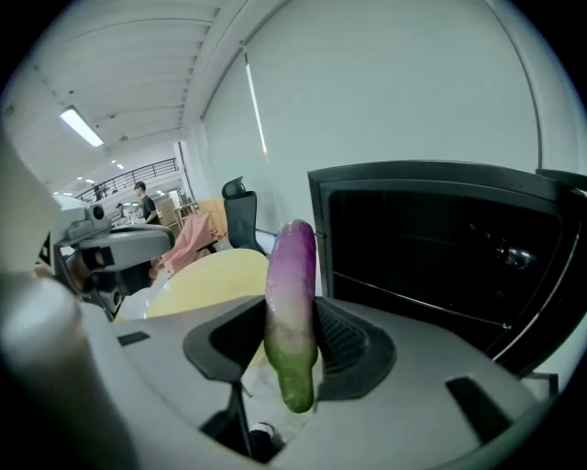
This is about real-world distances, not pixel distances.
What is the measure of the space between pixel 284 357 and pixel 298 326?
0.023 meters

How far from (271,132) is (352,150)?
0.701 m

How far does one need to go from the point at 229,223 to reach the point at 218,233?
29.04 inches

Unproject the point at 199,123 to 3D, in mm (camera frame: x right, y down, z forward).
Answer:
(-1703, -1960, 1896)

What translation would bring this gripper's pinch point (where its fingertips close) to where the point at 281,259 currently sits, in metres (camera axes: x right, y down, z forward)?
(-0.002, -0.029, 0.004)

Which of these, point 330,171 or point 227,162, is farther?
point 227,162

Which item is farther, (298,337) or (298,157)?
(298,157)

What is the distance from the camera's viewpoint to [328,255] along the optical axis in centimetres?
24.7

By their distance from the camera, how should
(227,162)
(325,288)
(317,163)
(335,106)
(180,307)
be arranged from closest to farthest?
1. (325,288)
2. (180,307)
3. (335,106)
4. (317,163)
5. (227,162)

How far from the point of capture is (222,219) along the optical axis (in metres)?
2.050

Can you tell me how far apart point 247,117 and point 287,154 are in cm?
67.7

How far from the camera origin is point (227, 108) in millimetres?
1264

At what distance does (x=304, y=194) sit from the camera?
1.009 m

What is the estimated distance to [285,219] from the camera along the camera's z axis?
1288mm

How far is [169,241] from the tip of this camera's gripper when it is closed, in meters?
0.128

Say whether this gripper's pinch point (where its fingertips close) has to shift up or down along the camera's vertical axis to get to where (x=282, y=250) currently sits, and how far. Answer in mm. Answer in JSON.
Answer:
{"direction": "up", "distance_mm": 36}

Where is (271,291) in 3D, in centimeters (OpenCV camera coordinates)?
(-1.5, 4.7, 9.9)

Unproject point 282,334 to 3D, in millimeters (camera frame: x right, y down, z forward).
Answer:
(-7, 72, 81)

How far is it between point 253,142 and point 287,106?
52.4cm

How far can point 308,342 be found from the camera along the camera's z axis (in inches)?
3.13

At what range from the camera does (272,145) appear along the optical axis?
1.032 m

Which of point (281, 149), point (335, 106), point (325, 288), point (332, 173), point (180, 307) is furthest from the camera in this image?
point (281, 149)

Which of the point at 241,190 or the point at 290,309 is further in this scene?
the point at 241,190

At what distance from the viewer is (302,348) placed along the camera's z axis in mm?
76

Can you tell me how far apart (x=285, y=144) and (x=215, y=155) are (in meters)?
1.679

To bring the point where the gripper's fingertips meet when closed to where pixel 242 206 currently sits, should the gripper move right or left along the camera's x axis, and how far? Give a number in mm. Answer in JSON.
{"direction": "left", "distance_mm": 435}

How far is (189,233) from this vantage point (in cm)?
169.0
